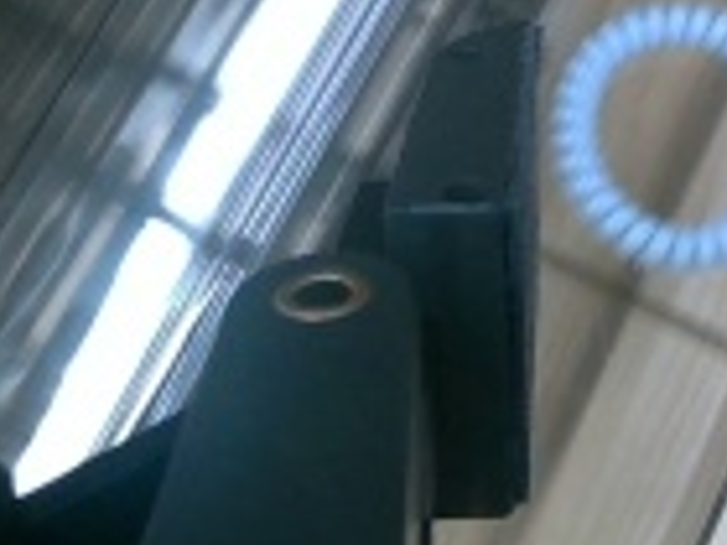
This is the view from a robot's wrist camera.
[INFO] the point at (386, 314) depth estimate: 7.7 centimetres
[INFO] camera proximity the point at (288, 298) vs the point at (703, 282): The point at (288, 298)
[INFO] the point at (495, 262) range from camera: 8.3 centimetres
